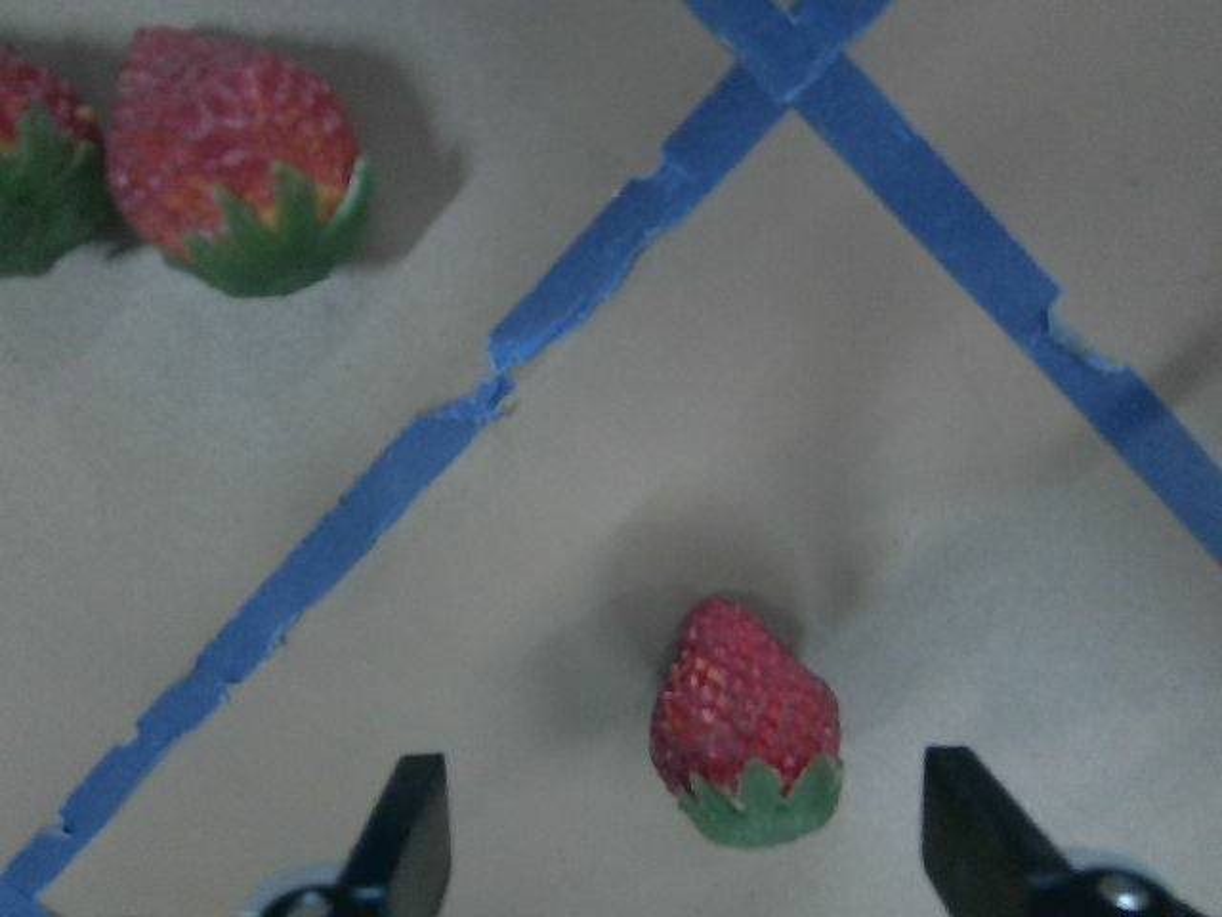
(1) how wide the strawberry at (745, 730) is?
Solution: roughly 33 mm
